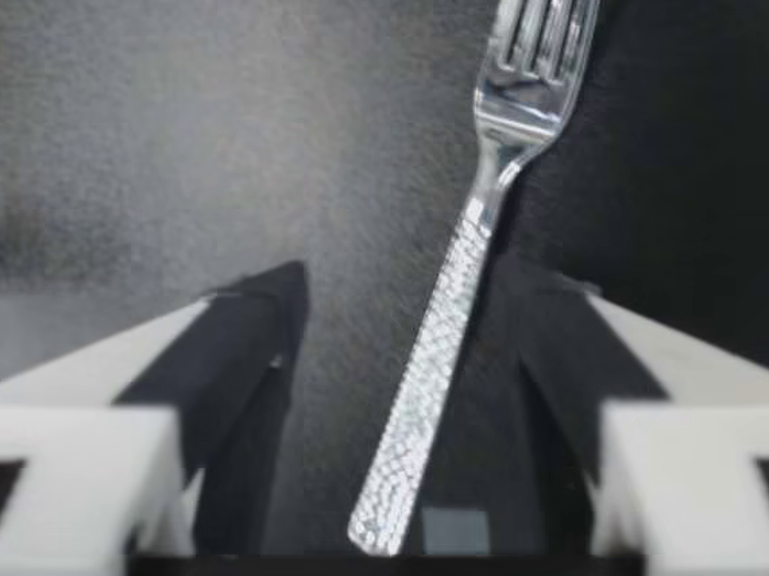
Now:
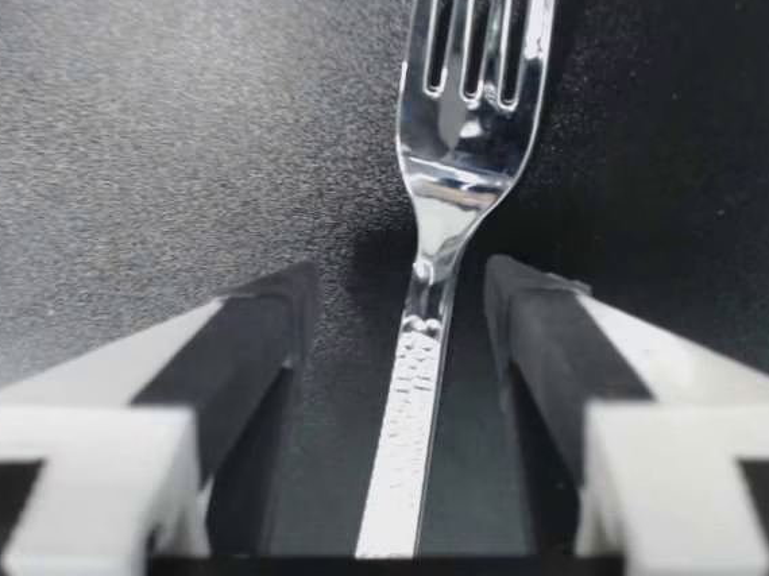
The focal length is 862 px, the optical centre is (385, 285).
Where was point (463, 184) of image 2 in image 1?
[519, 130]
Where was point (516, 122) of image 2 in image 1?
[558, 89]
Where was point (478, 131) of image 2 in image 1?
[532, 92]
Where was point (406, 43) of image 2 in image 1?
[493, 31]
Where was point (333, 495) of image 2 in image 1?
[381, 358]
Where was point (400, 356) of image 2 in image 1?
[450, 251]
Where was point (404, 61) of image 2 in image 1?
[490, 42]
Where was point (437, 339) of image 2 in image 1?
[480, 239]
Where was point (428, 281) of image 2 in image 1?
[480, 196]
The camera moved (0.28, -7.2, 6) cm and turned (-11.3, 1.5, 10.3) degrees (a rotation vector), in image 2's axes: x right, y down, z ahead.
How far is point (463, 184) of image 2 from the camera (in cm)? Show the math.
In image 1: (519, 130)
Lens distortion: small
Corrected for the turn = (519, 130) rotated by (11.3, -1.5, -10.3) degrees = (456, -74)
Parallax in y = -74 - 184 = -258 px
Pixels from centre = -74 - 285 = -359 px
Depth = (focal length · move down - pixels from centre · move ahead) / parallax = (862 · (-7.2) - (-359) · 6) / (-258) = (-6206.4 - (-2154)) / (-258) = -4052.4 / (-258) = 15.7 cm
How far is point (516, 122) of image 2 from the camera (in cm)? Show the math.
In image 1: (558, 89)
Lens distortion: small
Corrected for the turn = (558, 89) rotated by (11.3, -1.5, -10.3) degrees = (490, -127)
Parallax in y = -127 - 122 = -249 px
Pixels from centre = -127 - 285 = -412 px
Depth = (focal length · move down - pixels from centre · move ahead) / parallax = (862 · (-7.2) - (-412) · 6) / (-249) = (-6206.4 - (-2472)) / (-249) = -3734.4 / (-249) = 15.0 cm
